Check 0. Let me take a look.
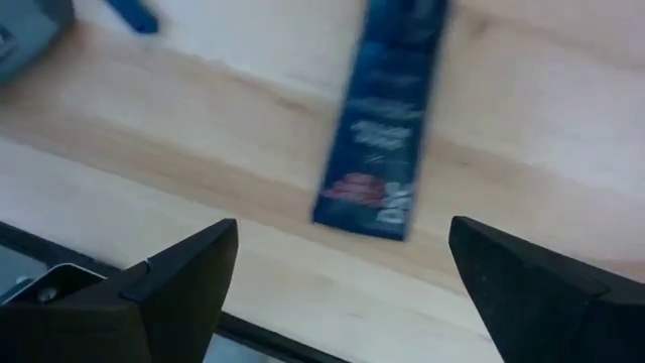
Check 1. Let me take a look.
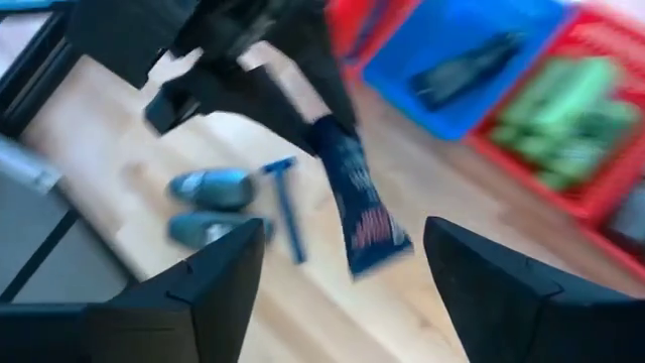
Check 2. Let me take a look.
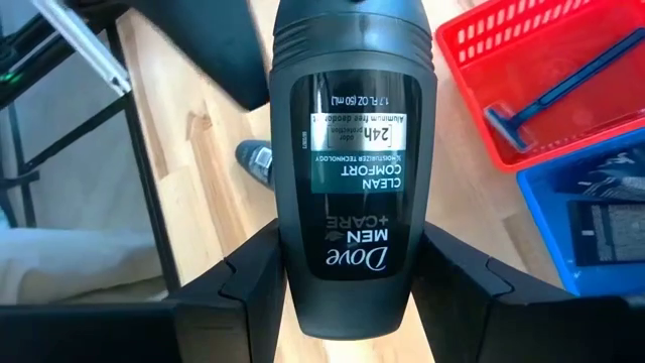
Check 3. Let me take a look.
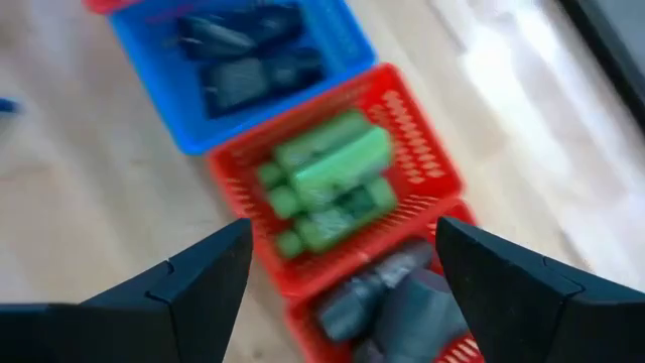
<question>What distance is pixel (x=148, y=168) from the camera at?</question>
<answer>0.261 m</answer>
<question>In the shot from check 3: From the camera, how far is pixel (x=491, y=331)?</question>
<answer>0.080 m</answer>
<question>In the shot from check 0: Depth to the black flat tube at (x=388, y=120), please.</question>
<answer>0.116 m</answer>
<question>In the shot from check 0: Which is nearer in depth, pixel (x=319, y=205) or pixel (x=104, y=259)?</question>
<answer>pixel (x=319, y=205)</answer>
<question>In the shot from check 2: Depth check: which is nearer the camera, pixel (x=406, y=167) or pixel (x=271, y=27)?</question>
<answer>pixel (x=406, y=167)</answer>
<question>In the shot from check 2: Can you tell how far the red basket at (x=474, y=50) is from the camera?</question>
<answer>0.259 m</answer>
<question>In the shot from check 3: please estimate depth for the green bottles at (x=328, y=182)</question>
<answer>0.233 m</answer>
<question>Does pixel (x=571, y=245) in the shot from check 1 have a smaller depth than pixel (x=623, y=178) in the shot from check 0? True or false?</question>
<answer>false</answer>
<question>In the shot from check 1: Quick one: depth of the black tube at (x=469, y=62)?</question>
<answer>0.322 m</answer>
